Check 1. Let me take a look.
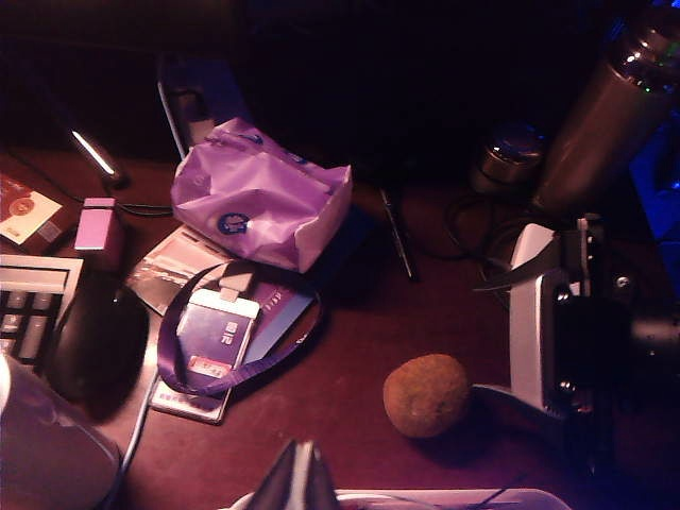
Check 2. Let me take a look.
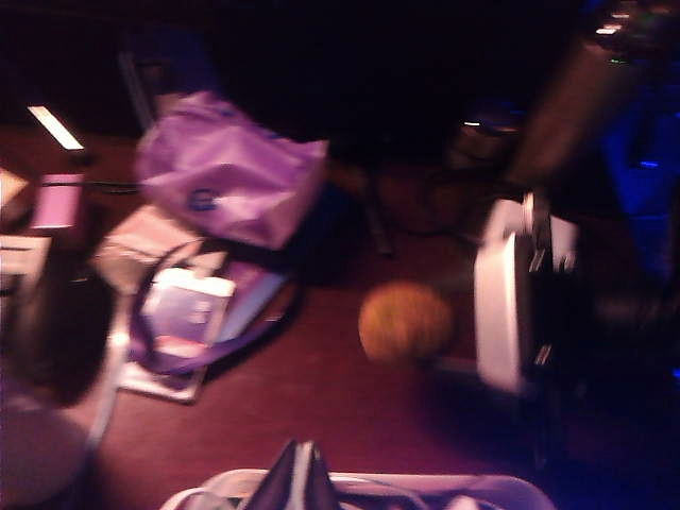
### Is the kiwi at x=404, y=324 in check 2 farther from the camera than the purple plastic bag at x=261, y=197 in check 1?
no

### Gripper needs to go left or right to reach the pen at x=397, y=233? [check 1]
right

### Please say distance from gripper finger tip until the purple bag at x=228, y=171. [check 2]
327 mm

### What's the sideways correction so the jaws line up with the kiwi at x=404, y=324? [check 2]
right by 45 mm

